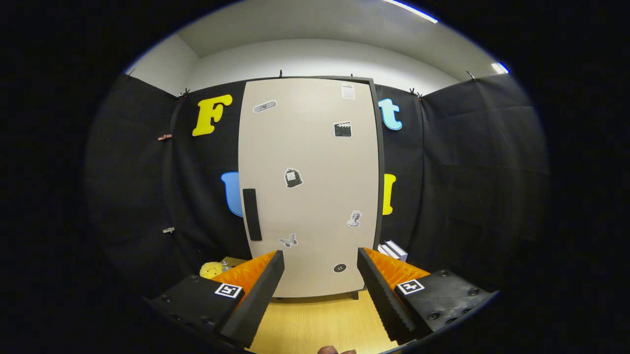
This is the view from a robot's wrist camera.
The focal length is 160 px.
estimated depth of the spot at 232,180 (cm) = 82.8
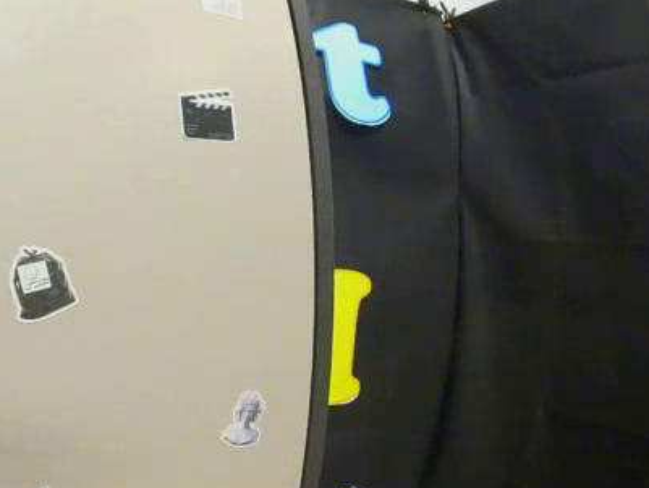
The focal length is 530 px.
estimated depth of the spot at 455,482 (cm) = 105.7
